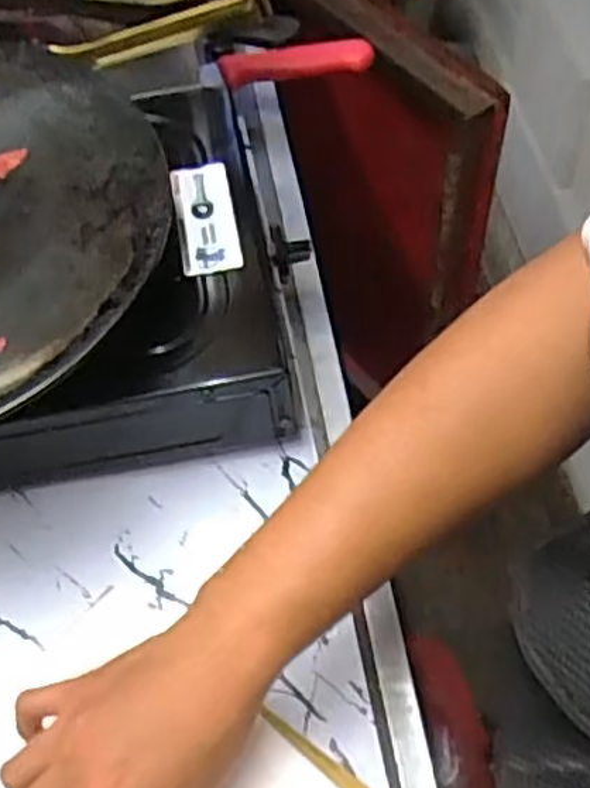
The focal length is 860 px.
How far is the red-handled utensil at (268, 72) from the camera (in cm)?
71.1
